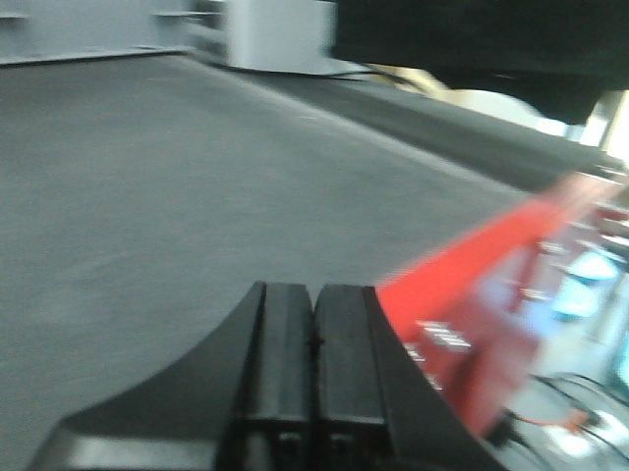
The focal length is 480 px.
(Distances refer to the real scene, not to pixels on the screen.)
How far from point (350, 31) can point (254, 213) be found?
55.4 centimetres

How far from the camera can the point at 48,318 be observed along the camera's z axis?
0.295m

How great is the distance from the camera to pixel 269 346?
9.8 cm

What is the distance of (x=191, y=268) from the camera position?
35.8 centimetres

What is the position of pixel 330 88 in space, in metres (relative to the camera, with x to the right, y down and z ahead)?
(0.050, -0.227, 0.881)

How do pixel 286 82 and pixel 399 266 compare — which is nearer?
pixel 399 266

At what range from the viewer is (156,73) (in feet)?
2.753

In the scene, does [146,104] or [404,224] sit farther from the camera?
[146,104]

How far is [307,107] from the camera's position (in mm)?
764

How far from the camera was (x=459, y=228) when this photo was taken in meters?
0.467

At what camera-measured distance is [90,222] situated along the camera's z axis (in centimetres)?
39.8

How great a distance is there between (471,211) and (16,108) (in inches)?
21.92

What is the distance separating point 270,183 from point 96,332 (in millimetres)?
251

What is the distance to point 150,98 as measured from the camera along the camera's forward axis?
712 millimetres

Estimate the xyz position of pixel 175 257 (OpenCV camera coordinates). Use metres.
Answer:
(-0.096, 0.033, 0.368)

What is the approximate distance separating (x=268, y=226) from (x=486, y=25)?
52.0cm

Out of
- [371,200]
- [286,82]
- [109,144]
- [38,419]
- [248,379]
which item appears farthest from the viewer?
[286,82]

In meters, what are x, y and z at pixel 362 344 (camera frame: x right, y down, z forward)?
(0.012, 0.026, 0.098)

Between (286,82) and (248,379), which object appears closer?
(248,379)

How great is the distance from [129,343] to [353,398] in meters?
0.233

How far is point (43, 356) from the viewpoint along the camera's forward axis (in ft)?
0.874

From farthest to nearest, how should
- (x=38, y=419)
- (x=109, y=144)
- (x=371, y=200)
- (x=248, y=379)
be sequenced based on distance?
(x=109, y=144)
(x=371, y=200)
(x=38, y=419)
(x=248, y=379)

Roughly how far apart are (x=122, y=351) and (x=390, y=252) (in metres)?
0.223
